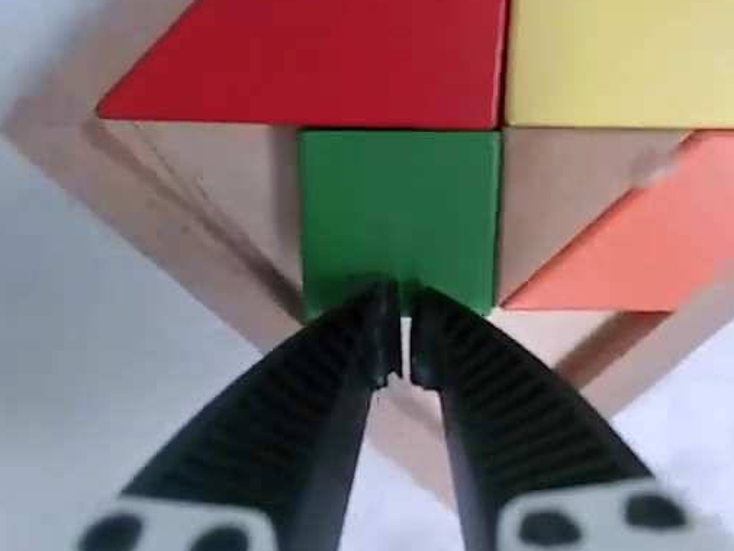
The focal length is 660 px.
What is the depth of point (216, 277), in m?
0.134
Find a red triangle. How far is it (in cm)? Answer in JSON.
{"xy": [359, 16], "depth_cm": 11.9}
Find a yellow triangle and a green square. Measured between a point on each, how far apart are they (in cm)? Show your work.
Yellow triangle: at (653, 23), depth: about 12.0 cm
Green square: at (398, 205), depth: about 12.8 cm
Offset across the image: about 5.7 cm
Depth offset = 12.8 - 12.0 = 0.8 cm
Total distance = sqrt(offset across the image^2 + depth offset^2) = sqrt(5.7^2 + 0.8^2) = 5.8 cm
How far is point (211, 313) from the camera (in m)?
0.137
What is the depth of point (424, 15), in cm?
11.9
